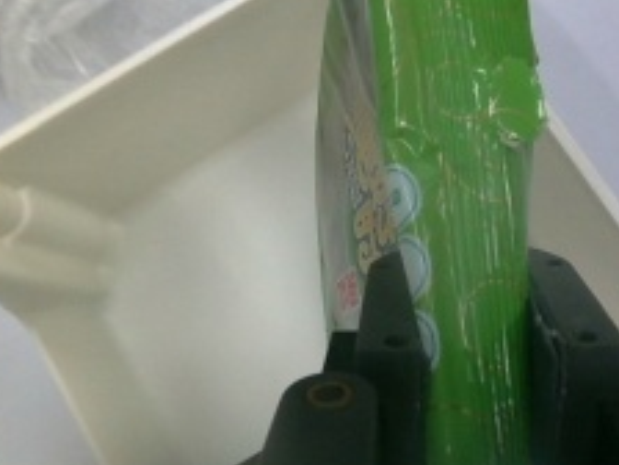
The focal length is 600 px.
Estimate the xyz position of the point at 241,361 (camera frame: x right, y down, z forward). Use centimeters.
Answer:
(-2.9, 5.7, 27.1)

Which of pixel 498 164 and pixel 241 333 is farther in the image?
pixel 241 333

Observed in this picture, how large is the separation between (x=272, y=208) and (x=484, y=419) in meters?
0.208

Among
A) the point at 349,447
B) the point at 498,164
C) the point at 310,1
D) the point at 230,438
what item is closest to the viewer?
the point at 349,447

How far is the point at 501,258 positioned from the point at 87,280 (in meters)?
0.230

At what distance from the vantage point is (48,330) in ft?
0.866

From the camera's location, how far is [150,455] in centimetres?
26.4

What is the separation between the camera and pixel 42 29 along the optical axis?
232 millimetres

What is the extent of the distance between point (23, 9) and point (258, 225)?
0.384 ft

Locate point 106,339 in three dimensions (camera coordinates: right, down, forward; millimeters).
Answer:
(-88, 48, 282)

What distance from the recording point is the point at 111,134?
242mm

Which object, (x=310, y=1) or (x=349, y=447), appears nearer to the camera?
(x=349, y=447)

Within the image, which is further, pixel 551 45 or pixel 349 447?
pixel 551 45

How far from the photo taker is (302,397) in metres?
0.071

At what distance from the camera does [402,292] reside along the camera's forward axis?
0.293 feet

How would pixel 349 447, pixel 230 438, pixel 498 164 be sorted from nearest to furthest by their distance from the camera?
pixel 349 447
pixel 498 164
pixel 230 438

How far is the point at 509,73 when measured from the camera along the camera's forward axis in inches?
3.24

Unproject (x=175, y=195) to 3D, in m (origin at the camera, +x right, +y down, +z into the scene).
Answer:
(-0.060, -0.017, 0.291)

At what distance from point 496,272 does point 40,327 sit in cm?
22.6

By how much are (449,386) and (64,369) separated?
215 mm

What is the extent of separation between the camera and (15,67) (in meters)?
0.232

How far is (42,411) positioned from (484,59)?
0.267 metres

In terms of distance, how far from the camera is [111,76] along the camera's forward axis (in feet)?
0.718
